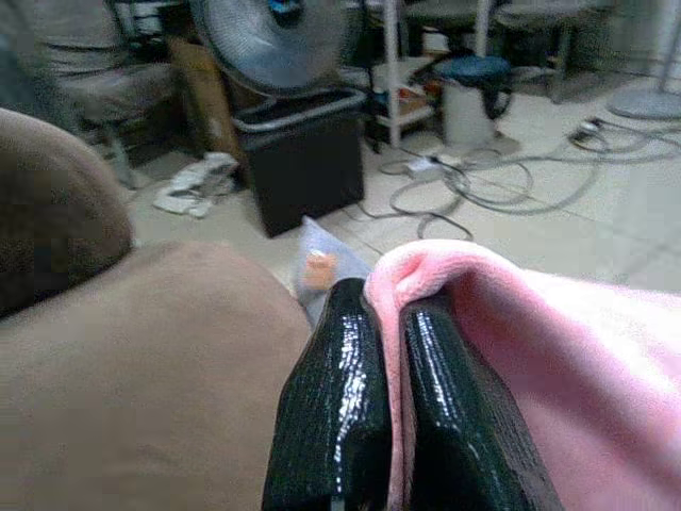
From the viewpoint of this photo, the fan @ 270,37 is 46.2 in away.
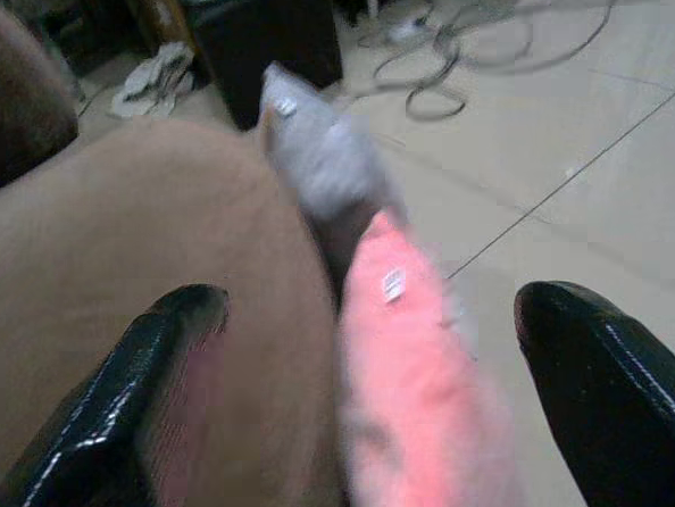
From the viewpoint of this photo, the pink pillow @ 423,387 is 11.9 in away.
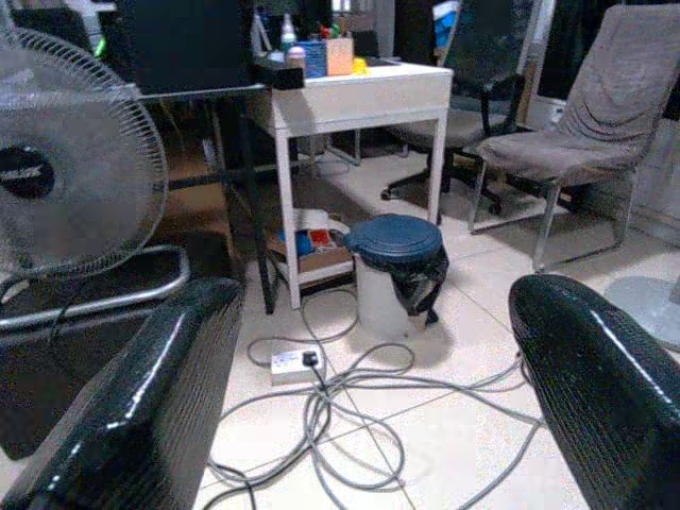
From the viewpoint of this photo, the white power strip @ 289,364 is 45.8 in away.
